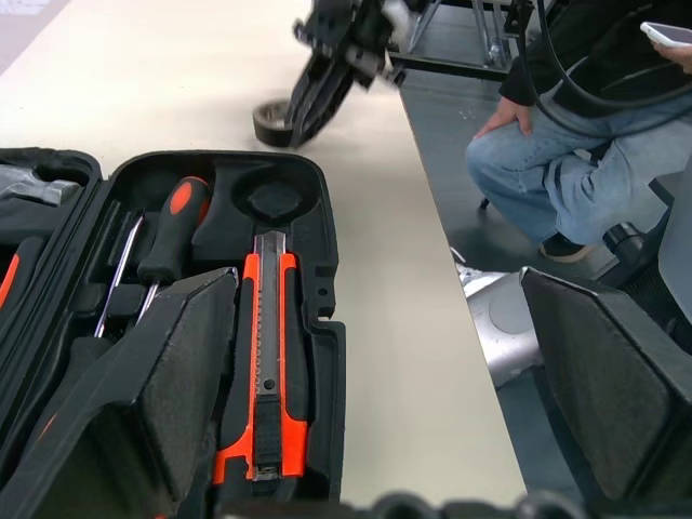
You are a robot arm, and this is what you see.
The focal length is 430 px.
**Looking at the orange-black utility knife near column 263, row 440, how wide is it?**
1.4in, roughly.

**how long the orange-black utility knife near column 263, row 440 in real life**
My estimate is 4.9in.

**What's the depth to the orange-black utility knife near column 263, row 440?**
Looks like 7.2in.

